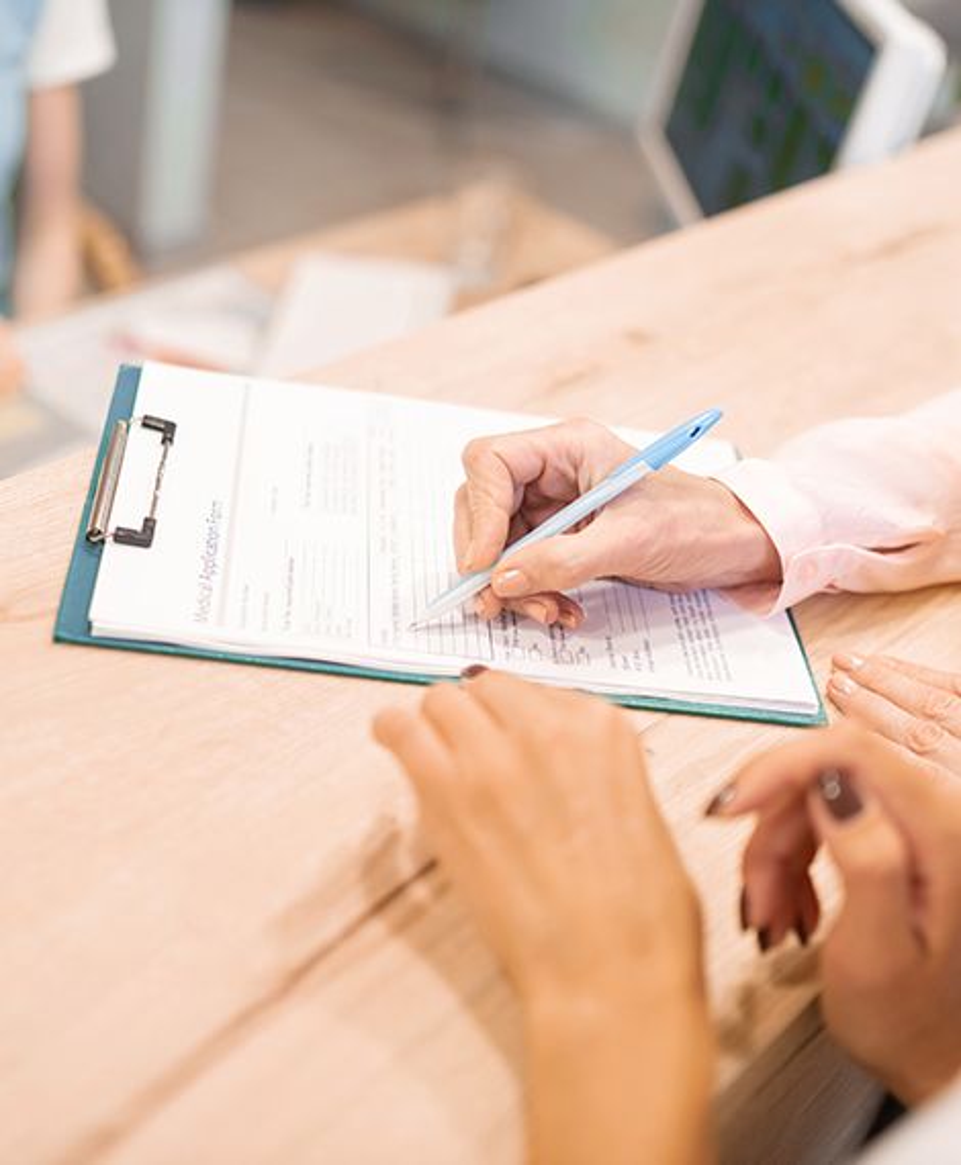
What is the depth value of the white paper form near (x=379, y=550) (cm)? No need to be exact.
83 centimetres
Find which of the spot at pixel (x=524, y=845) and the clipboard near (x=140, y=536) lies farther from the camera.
the clipboard near (x=140, y=536)
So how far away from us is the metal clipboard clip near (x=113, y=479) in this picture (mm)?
823 millimetres
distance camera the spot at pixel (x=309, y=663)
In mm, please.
777 millimetres
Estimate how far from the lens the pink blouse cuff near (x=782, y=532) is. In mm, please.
859 millimetres
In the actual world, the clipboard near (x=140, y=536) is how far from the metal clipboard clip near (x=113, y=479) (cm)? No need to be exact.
3 centimetres
